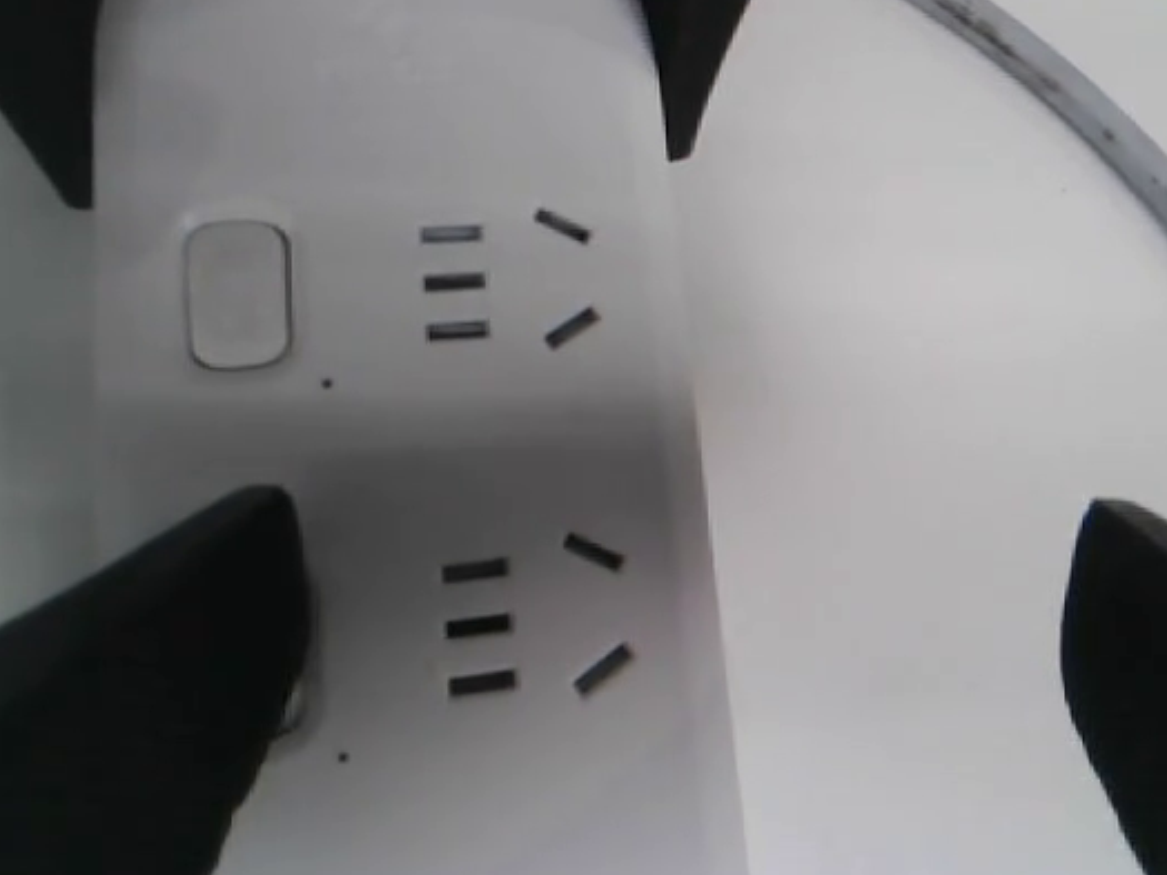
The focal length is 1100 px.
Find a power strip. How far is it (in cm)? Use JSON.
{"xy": [388, 259], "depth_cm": 12.4}
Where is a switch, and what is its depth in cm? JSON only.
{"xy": [239, 259], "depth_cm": 12.0}
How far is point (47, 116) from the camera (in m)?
0.124
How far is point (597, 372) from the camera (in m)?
0.126
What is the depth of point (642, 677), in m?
0.121
